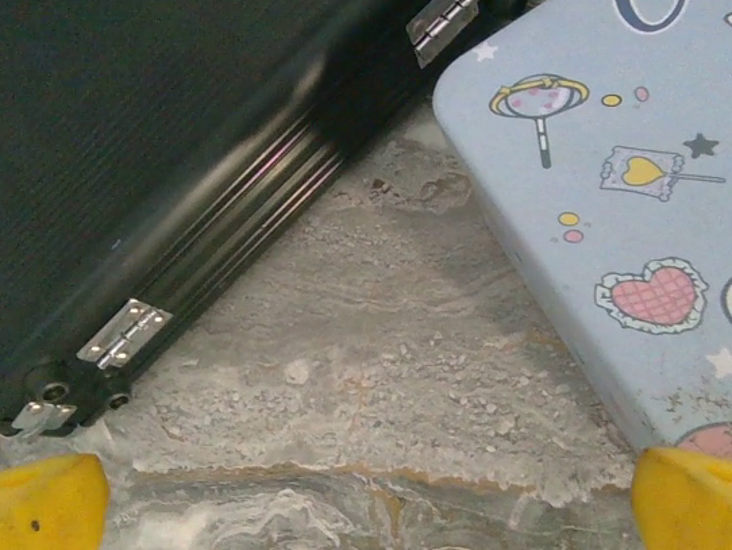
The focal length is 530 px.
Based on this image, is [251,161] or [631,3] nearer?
[631,3]

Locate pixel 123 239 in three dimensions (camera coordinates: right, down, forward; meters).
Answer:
(-0.084, -0.012, 0.182)

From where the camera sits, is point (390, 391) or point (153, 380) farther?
point (153, 380)

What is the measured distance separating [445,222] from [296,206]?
2.39 inches

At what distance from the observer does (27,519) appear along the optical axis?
0.238 feet

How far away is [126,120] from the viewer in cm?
19.9

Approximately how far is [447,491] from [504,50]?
0.14 m

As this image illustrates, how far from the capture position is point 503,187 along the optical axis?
12.9 cm

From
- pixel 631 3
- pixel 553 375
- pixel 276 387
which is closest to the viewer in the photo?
pixel 631 3

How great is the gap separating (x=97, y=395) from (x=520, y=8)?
0.770 feet

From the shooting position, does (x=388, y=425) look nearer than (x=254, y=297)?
Yes

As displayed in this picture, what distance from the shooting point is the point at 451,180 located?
215 mm

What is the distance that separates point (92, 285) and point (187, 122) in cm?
6.6

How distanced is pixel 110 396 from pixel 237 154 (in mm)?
113

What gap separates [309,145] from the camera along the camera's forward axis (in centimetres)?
19.8

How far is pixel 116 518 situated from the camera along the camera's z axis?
0.720 feet

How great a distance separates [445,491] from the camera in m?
0.18

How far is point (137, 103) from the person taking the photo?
0.20 metres

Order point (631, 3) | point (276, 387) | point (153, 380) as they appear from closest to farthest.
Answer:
point (631, 3) < point (276, 387) < point (153, 380)

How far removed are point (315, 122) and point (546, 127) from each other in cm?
9.0

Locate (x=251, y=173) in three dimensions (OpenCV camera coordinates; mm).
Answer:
(-41, -36, 189)

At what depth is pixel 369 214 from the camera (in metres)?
0.22

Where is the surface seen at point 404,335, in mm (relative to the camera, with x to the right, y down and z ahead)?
(15, 23, 201)
